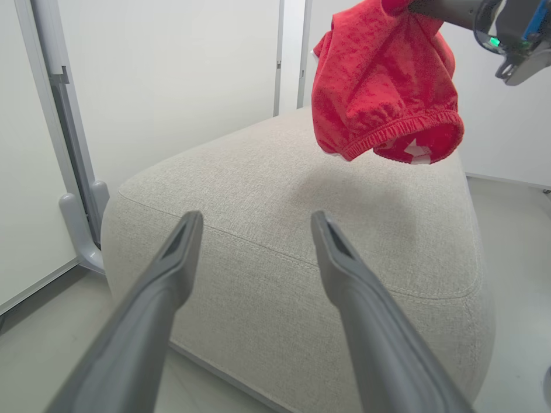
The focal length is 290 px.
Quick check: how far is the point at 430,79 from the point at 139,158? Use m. 0.733m.
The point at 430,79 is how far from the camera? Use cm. 25.6cm.
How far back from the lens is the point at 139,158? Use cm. 77.5cm.
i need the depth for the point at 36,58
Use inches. 19.2in.
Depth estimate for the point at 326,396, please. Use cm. 32.3cm.
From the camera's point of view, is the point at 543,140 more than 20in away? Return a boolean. True
